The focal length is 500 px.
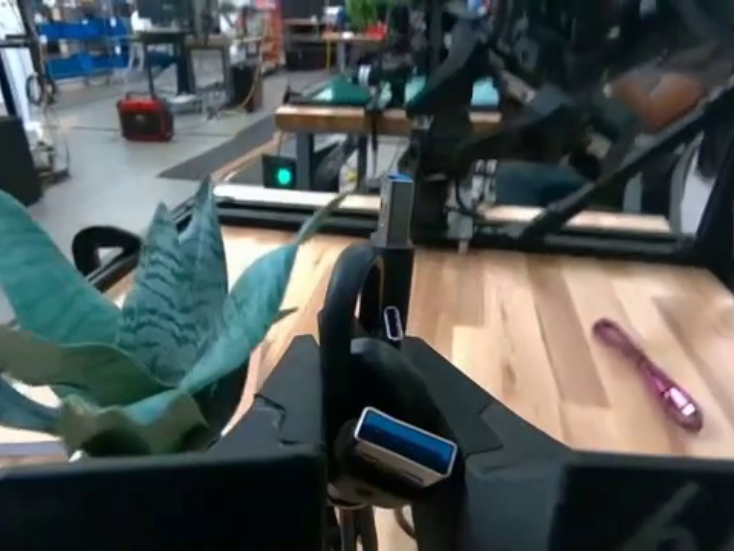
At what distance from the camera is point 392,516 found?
0.33m

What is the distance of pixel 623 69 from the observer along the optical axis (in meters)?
0.36

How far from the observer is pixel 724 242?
0.64 metres

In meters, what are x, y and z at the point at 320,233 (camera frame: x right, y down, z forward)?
(-0.072, -0.063, 0.743)

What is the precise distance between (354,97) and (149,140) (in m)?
3.47

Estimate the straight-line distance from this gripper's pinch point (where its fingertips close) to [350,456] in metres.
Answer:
0.04

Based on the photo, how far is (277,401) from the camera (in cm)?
7.5

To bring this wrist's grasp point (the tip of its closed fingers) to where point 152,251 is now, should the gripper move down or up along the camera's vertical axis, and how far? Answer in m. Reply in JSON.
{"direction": "up", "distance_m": 0.032}

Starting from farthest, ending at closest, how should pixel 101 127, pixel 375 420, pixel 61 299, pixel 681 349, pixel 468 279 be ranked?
pixel 101 127, pixel 468 279, pixel 681 349, pixel 61 299, pixel 375 420

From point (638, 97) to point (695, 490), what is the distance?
39.1 centimetres

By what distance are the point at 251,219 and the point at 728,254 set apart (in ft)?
2.10

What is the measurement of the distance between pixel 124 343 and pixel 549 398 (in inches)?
13.75

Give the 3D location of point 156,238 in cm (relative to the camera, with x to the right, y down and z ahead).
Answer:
(-10.5, -1.9, 24.0)

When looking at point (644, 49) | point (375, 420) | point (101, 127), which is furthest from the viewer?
point (101, 127)

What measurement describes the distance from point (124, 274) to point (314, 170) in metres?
1.38

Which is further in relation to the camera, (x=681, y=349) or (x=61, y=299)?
(x=681, y=349)

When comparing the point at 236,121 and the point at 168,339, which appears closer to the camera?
the point at 168,339

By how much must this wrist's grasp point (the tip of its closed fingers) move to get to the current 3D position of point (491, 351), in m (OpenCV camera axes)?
(0.120, 0.054, 0.386)

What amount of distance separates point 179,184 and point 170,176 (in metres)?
0.20

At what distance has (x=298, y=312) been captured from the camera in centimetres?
55.0

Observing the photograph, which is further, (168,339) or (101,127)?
(101,127)

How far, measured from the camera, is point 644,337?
20.75 inches

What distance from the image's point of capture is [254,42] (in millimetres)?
5140

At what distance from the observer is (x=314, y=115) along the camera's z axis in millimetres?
1654

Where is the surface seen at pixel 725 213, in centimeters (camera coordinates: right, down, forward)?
(43.5, -7.5, 63.3)

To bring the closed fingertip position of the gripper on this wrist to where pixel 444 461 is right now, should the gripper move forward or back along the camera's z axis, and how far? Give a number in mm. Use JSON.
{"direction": "back", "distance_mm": 48}

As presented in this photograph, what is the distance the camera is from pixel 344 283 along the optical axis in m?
0.10
